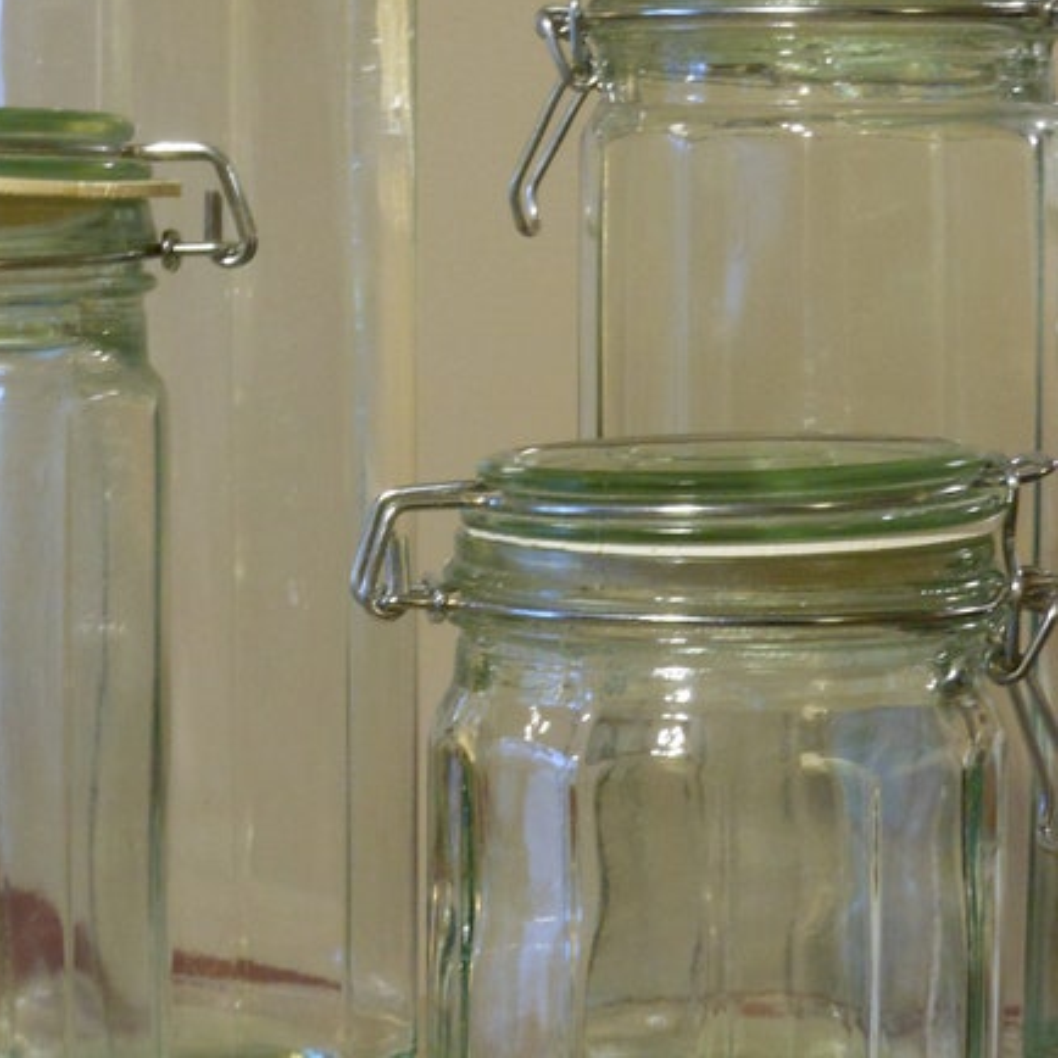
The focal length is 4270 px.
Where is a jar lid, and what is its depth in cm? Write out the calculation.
Pixel: (720, 535)
Endpoints: (369, 539), (1008, 525)
Size in the image = sqrt((1008 - 369)^2 + (539 - 525)^2) = 639 px
Real size ≈ 11.2 cm
Depth = focal length * real size / size in the image = 4270 * 11.2 / 639 = 74.8 cm
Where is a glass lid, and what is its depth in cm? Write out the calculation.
Pixel: (742, 491)
Endpoints: (469, 510), (1010, 486)
Size in the image = sqrt((1010 - 469)^2 + (510 - 486)^2) = 542 px
Real size ≈ 9.5 cm
Depth = focal length * real size / size in the image = 4270 * 9.5 / 542 = 74.8 cm
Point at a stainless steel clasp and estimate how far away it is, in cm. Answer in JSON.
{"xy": [566, 76], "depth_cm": 90.7}
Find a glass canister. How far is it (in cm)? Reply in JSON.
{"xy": [808, 157], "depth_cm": 88.0}
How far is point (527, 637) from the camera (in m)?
0.776
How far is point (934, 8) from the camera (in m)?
0.858
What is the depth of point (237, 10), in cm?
86.7
